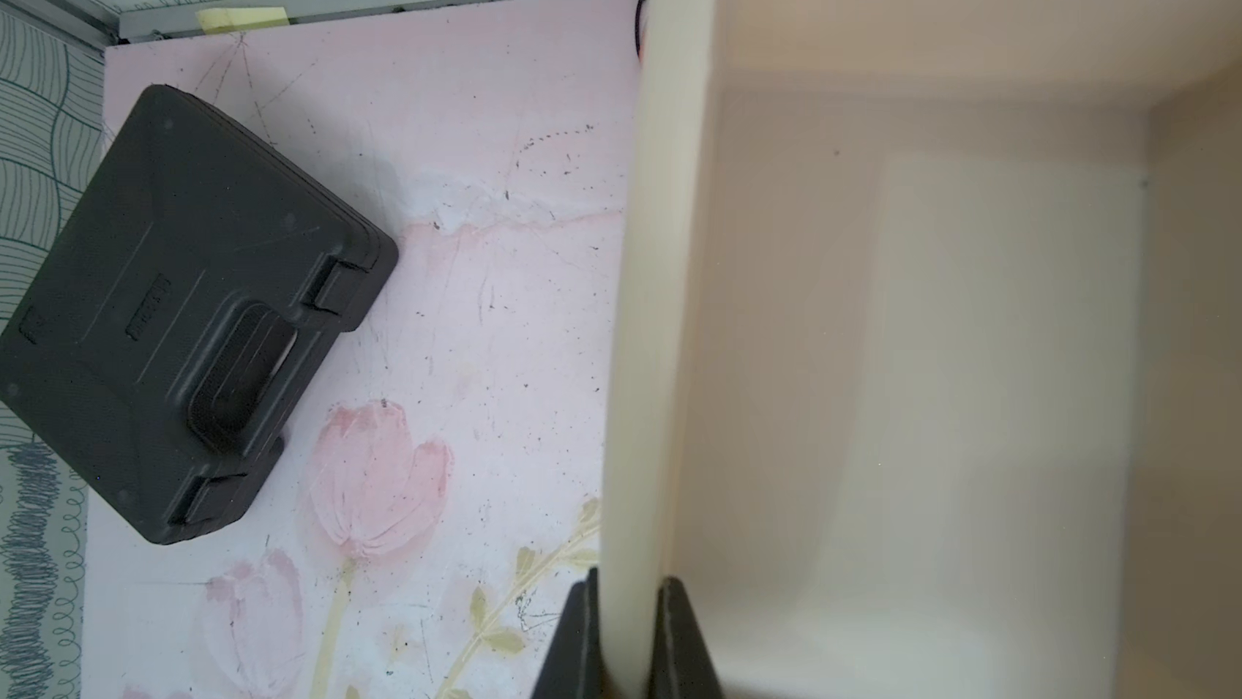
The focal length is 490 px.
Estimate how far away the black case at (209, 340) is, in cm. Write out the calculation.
Actual size ~ 18.7 cm
Edge pixels: (52, 245), (299, 395)
Size in the image = sqrt((299 - 52)**2 + (395 - 245)**2) = 289 px
Depth = focal length * actual size / size in the image = 490 * 18.7 / 289 = 31.7 cm
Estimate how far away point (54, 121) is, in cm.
41.4
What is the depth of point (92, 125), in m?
0.440
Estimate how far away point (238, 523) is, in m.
0.372
